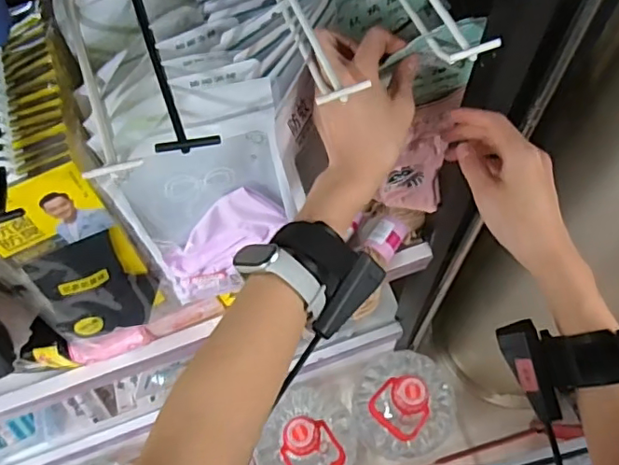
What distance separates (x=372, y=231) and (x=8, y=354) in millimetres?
425

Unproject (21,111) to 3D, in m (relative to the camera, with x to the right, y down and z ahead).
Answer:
(-0.230, -0.097, 0.442)

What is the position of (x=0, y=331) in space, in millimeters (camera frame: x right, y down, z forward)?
(-306, 97, 546)

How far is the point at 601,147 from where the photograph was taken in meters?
0.725

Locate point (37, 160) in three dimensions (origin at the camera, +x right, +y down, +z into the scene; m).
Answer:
(-0.207, -0.055, 0.421)

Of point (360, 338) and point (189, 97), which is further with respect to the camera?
point (360, 338)

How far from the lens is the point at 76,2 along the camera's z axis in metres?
0.484

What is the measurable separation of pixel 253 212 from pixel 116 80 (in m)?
0.165

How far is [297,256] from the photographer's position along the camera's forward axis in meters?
0.363

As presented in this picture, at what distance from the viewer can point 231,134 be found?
17.07 inches

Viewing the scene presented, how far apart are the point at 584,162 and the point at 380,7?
15.61 inches

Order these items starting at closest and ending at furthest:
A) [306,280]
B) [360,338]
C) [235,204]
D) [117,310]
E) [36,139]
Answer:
[306,280]
[36,139]
[235,204]
[117,310]
[360,338]

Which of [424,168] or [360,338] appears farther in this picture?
[360,338]

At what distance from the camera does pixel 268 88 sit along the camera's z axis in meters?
0.412

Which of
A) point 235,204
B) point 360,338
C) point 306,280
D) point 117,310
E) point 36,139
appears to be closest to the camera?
point 306,280

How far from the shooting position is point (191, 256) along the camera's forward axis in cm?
55.1

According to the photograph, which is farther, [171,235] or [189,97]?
[171,235]

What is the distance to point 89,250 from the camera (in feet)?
1.640

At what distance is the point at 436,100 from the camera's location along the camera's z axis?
0.513m

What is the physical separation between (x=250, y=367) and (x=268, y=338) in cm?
2.2

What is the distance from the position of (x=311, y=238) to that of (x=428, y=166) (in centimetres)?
26.5

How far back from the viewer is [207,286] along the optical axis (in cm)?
59.2

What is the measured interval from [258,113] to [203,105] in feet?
0.151
